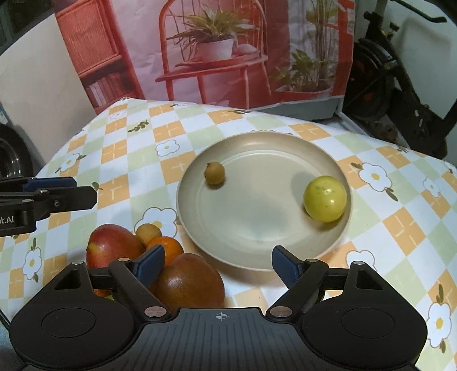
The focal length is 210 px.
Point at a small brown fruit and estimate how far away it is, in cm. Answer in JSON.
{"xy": [214, 173], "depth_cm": 25.4}
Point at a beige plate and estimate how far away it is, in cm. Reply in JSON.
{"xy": [257, 251], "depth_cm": 20.6}
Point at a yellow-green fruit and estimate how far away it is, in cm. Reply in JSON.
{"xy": [325, 198], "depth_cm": 19.1}
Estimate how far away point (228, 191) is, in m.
0.258
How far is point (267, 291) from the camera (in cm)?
18.2
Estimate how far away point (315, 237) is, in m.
0.201
